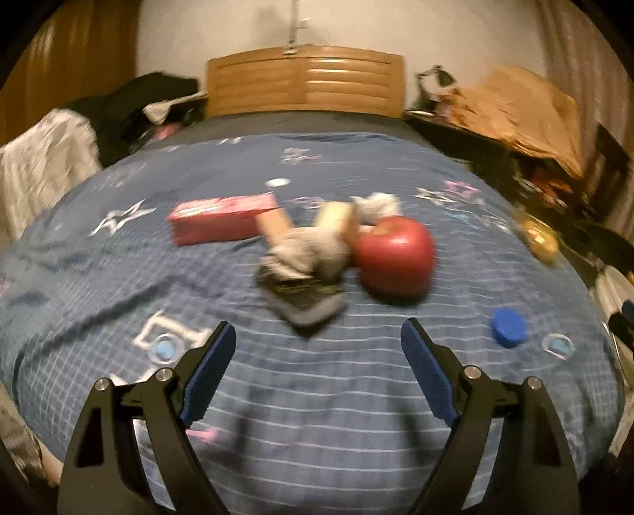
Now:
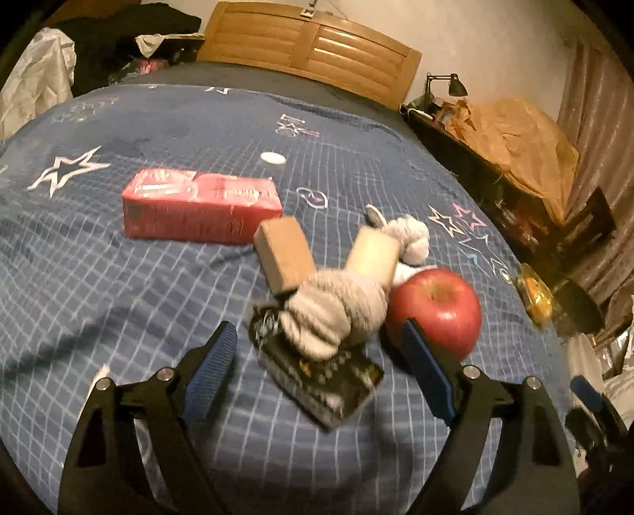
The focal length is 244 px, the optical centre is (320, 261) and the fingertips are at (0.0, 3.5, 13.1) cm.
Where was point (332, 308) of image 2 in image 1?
[299, 248]
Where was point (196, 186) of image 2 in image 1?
[218, 205]
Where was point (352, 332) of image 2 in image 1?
[320, 265]
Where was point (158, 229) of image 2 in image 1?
[195, 236]
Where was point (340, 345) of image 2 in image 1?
[312, 274]
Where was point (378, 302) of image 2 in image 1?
[338, 243]
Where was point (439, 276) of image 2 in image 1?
[388, 221]
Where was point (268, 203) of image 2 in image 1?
[267, 205]
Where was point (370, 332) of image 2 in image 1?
[334, 265]
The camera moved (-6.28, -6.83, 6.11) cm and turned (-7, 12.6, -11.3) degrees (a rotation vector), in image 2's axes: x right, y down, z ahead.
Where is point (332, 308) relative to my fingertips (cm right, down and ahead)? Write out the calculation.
Match in image 1: (299, 248)
Lens distortion: small
Without the rotation = (299, 248) rotated by (7, -12.6, 11.3) degrees = (249, 207)
Disparity in y = 207 - 308 = -101 px
Pixels from centre = 207 - 261 = -54 px
Depth = (focal length × move down - pixels from centre × move ahead) / disparity = (244 × (-6.83) - (-54) × 6.11) / (-101) = (-1666.52 - (-329.94)) / (-101) = -1336.58 / (-101) = 13.2 cm
Right of the camera = (x - centre x) × depth / focal length = (332 - 320) × 13.2 / 244 = 0.6 cm
Down from the camera = (y - centre y) × depth / focal length = (308 - 261) × 13.2 / 244 = 2.5 cm
From the fingertips = (right, down, depth) - fingertips = (0.6, 2.5, 13.2) - (0.0, 3.5, 13.1) = (0.6, -1.0, 0.1) cm
Between the fingers? yes
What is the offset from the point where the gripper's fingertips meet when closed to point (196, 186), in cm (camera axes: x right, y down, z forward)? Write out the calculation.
Match in image 1: (218, 205)
Lens distortion: noticeable, but triangulation still works here
Without the rotation = (218, 205) rotated by (7, -12.6, 11.3) degrees = (160, 135)
Disparity in y = 135 - 186 = -51 px
Pixels from centre = 135 - 261 = -126 px
Depth = (focal length × move down - pixels from centre × move ahead) / disparity = (244 × (-6.83) - (-126) × 6.11) / (-51) = (-1666.52 - (-769.86)) / (-51) = -896.66 / (-51) = 17.6 cm
Right of the camera ≈ -10.2 cm
Down from the camera ≈ -6.2 cm
From the fingertips = (right, down, depth) - fingertips = (-10.2, -6.2, 17.6) - (0.0, 3.5, 13.1) = (-10.2, -9.7, 4.5) cm
Between the fingers? no
